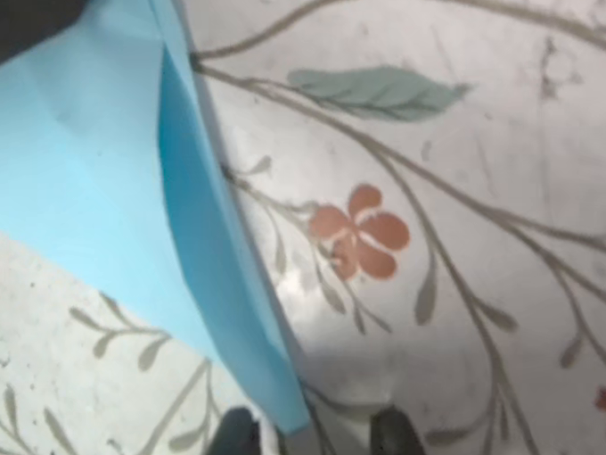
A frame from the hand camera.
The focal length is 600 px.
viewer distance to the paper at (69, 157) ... 11.4 centimeters.
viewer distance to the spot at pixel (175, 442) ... 12.0 centimeters.
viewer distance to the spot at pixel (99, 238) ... 11.6 centimeters.
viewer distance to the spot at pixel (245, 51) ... 9.8 centimeters.
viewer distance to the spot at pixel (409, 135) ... 9.2 centimeters.
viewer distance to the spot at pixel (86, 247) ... 11.7 centimeters.
